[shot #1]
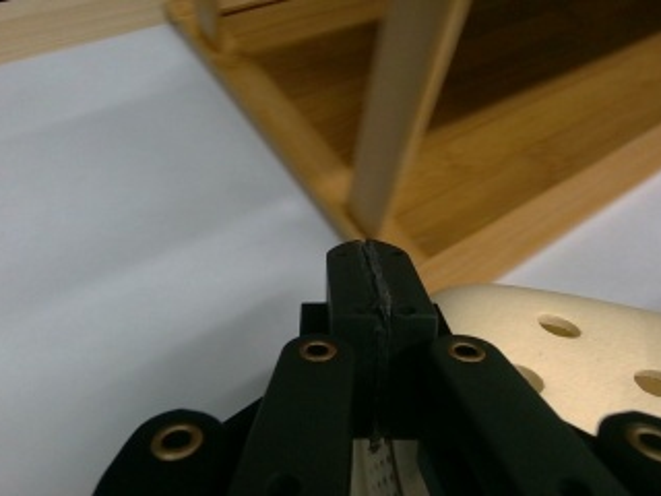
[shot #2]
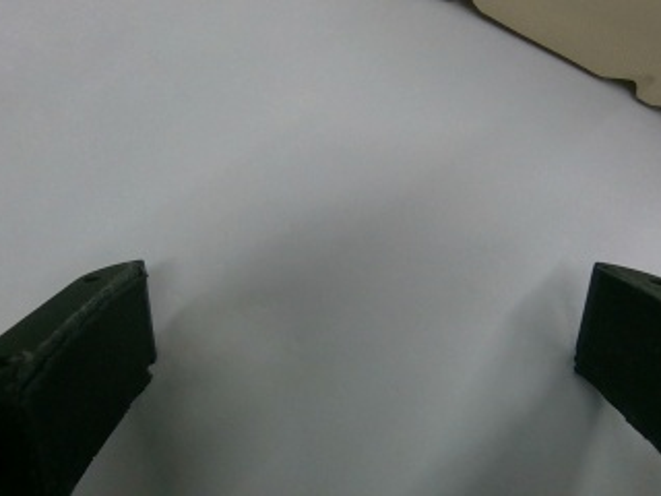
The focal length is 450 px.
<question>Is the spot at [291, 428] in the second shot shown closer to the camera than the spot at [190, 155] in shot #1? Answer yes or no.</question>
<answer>Yes.</answer>
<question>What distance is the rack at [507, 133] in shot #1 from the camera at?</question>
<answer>22.7cm.</answer>
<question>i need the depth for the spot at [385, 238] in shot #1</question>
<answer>17.7cm.</answer>
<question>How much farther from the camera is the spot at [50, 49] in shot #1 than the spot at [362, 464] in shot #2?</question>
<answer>12.3cm.</answer>
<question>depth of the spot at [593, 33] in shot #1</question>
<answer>29.3cm.</answer>
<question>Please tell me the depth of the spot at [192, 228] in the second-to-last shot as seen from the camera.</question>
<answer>18.2cm.</answer>
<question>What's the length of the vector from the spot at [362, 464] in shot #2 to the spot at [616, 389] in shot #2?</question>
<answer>5.9cm.</answer>
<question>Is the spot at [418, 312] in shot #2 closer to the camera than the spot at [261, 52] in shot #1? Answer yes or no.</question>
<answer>Yes.</answer>
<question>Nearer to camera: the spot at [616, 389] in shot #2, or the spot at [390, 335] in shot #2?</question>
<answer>The spot at [616, 389] in shot #2.</answer>
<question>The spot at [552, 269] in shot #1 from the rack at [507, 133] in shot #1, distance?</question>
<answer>7.7cm.</answer>
